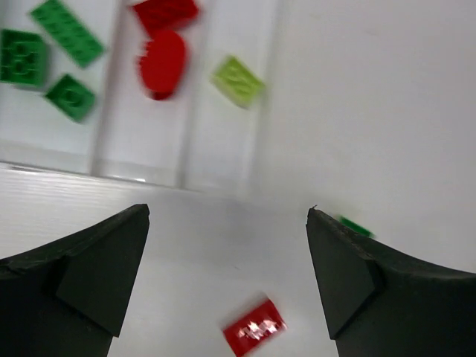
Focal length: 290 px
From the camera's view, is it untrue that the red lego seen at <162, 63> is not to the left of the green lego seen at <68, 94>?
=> no
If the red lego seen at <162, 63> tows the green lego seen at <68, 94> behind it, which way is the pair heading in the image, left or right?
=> right
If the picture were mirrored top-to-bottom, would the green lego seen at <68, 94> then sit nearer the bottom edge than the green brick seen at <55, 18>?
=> no
